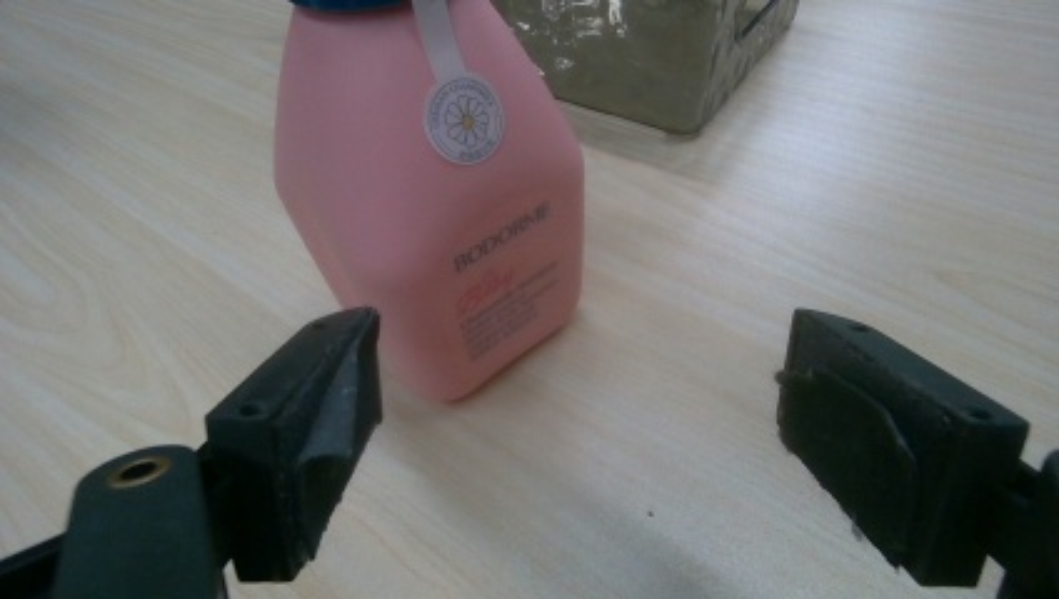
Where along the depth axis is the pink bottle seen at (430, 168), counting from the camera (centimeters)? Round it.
About 11 centimeters.

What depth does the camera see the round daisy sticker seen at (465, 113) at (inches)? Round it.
Roughly 4 inches from the viewpoint.

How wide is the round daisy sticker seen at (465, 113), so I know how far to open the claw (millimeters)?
17 millimeters or so.

